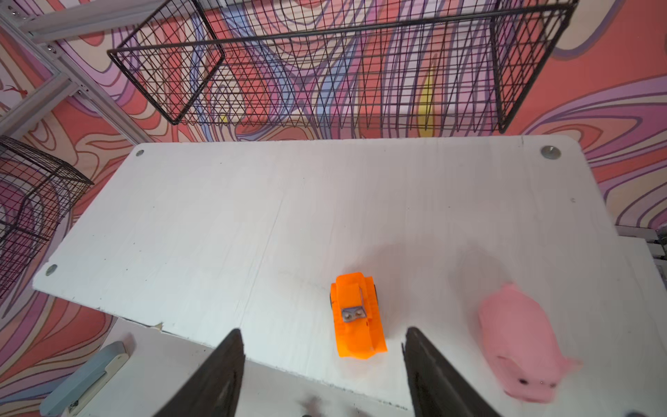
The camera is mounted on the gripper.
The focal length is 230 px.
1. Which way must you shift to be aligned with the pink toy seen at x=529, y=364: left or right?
right
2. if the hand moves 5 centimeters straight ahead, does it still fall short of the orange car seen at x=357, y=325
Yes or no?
No
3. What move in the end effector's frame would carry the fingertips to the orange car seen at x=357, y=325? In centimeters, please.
2.0 right, 2.8 down, 3.0 forward
